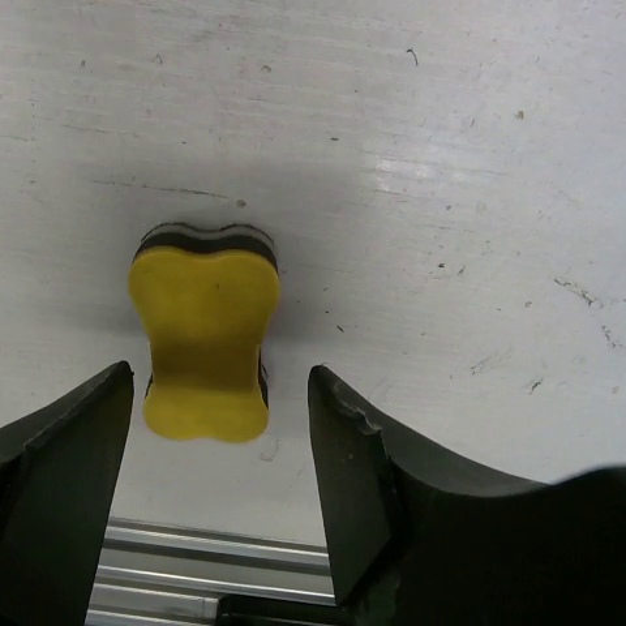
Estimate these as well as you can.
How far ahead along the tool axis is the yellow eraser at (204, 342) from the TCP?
About 0.6 centimetres.
